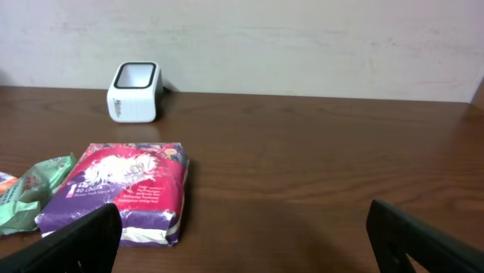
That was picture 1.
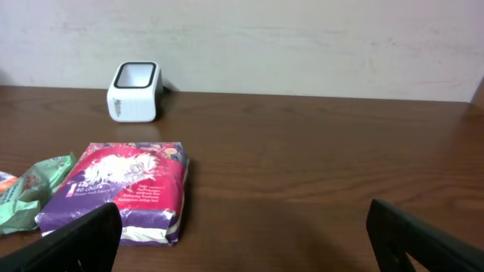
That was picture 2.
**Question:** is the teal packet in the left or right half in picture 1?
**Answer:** Left

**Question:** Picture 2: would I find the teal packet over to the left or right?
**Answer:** Left

